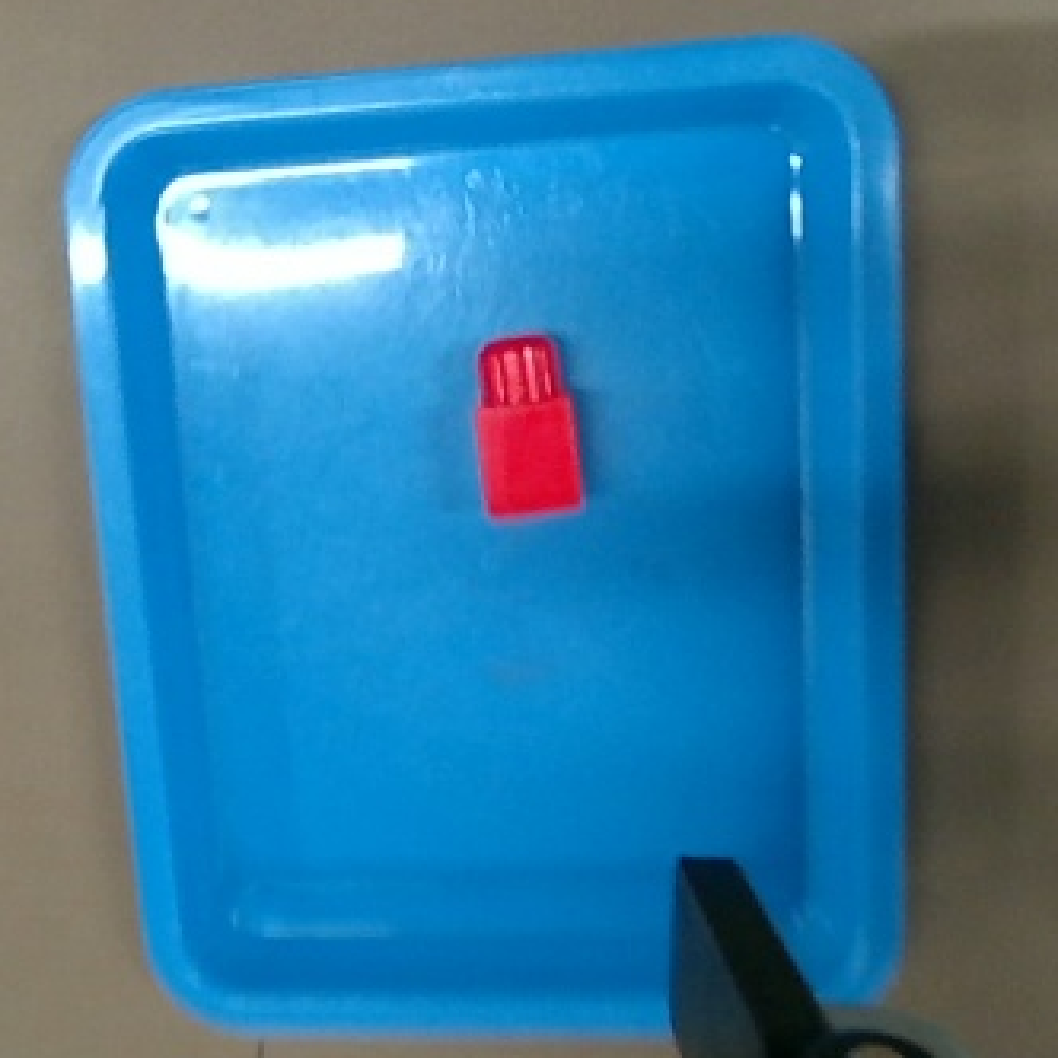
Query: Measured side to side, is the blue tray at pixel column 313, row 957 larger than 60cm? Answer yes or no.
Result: No.
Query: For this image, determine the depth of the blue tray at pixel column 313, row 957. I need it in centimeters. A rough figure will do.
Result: 45
